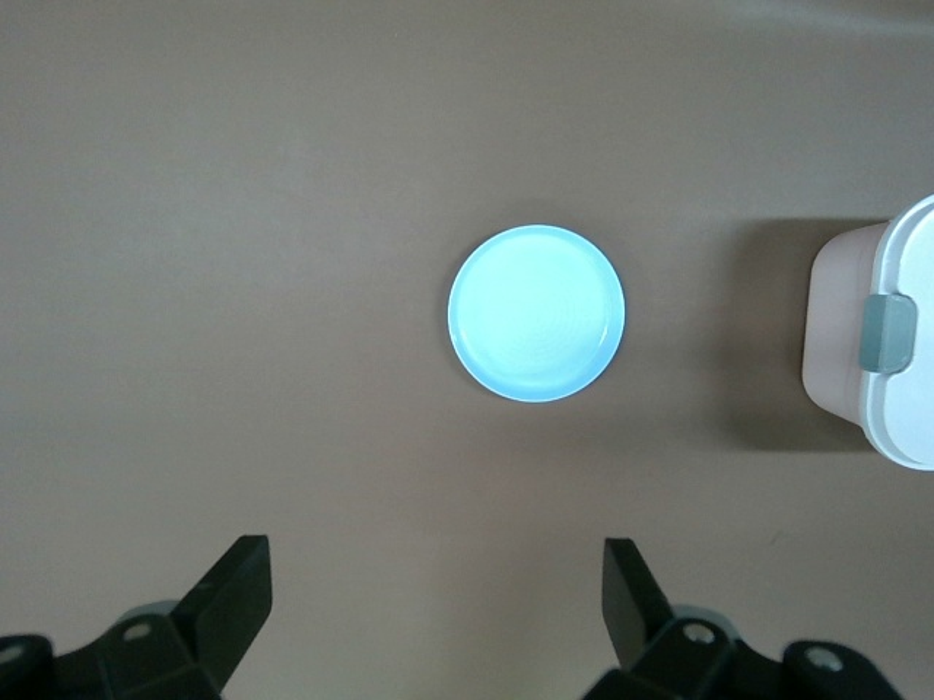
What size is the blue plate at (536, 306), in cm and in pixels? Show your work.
True size ≈ 18.6 cm
Edge pixels: (536, 225), (536, 401)
Apparent size = 401 - 225 = 176 px
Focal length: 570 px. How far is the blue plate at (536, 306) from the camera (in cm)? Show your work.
Distance = focal length * true size / apparent size = 570 * 18.6 / 176 = 60.2 cm
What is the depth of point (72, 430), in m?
0.619
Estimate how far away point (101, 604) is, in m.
0.645
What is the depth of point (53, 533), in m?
0.633
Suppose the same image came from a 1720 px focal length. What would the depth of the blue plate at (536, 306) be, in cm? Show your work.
Distance = focal length * true size / apparent size = 1720 * 18.6 / 176 = 181.8 cm
